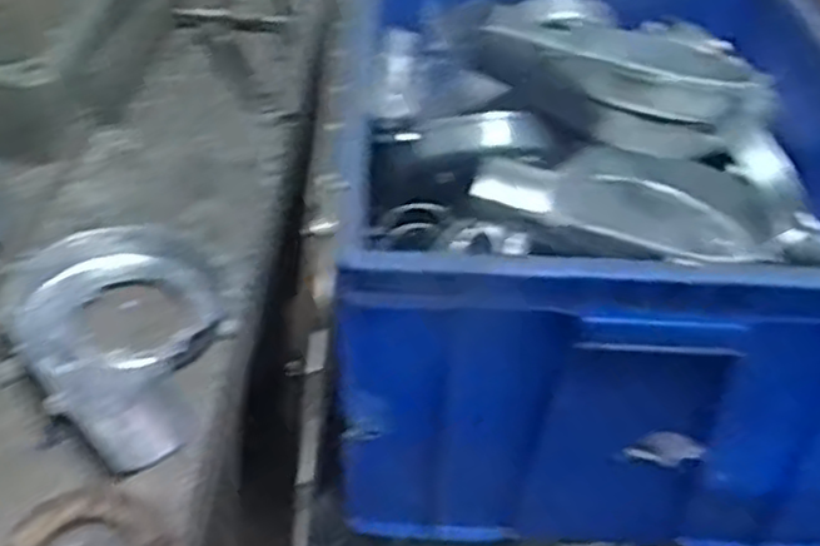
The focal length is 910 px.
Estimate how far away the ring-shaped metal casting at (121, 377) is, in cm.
61.4
